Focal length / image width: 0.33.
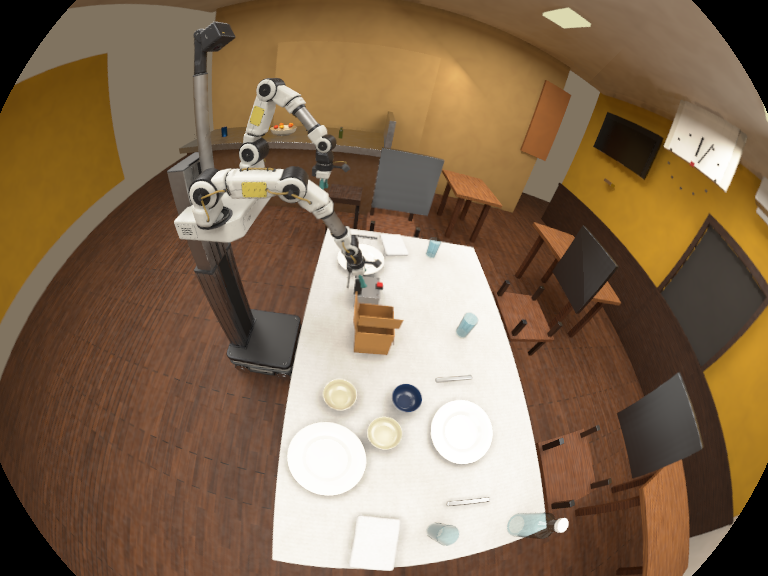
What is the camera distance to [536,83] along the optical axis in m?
2.495

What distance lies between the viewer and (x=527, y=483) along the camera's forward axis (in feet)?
2.223

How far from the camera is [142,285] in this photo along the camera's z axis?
1769 mm

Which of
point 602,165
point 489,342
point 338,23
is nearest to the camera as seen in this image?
point 489,342

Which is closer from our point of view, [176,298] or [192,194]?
[192,194]

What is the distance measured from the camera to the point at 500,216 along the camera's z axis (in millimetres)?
4007

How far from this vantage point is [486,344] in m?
1.136

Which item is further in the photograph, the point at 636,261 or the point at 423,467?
the point at 636,261

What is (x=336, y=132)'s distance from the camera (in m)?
2.870

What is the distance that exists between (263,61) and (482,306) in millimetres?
4174

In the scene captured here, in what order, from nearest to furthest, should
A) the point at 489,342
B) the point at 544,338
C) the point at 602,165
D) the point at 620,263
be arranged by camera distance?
the point at 489,342 → the point at 544,338 → the point at 620,263 → the point at 602,165

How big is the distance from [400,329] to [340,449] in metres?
0.575

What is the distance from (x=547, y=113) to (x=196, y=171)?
4572mm

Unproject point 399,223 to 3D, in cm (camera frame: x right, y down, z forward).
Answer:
(14.0, -58.1, 223.9)

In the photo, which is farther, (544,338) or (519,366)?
(519,366)

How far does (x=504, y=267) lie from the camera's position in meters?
2.934

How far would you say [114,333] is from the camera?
1351 mm

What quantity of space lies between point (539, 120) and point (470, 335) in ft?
13.031

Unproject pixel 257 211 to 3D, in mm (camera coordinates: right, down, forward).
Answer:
(-461, -279, 820)

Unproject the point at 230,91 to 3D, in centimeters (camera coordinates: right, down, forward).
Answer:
(-235.6, -301.7, 256.5)

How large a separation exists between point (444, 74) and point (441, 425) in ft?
13.092

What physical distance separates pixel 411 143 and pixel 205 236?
3.402 meters

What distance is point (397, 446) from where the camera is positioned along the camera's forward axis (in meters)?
0.764
